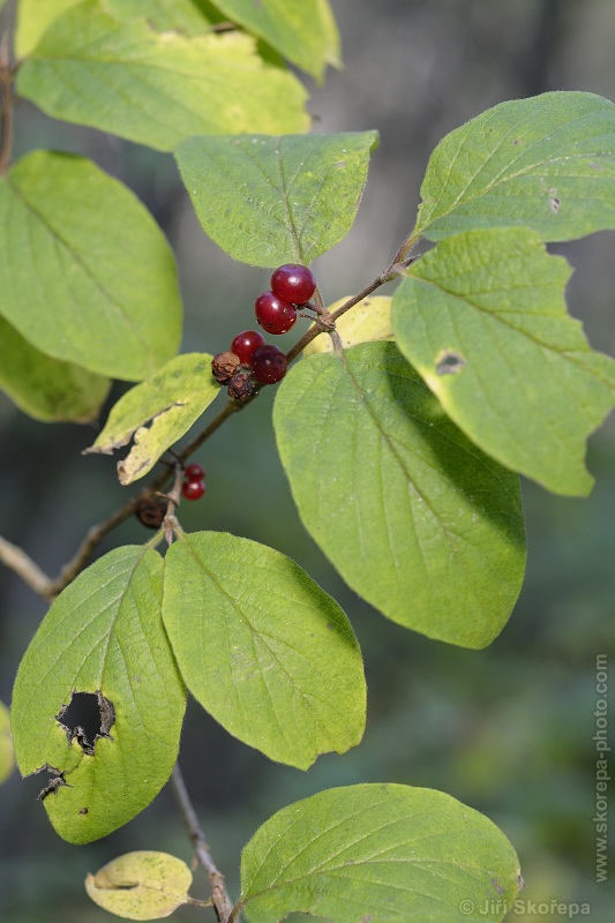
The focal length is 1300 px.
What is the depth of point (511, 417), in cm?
17.9
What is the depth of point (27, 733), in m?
0.216
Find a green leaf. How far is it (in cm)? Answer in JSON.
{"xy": [400, 495], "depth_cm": 19.6}
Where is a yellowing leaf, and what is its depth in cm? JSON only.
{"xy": [157, 413], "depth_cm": 22.2}
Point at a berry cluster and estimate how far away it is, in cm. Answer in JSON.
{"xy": [254, 342], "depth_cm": 22.9}
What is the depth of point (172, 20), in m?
0.283
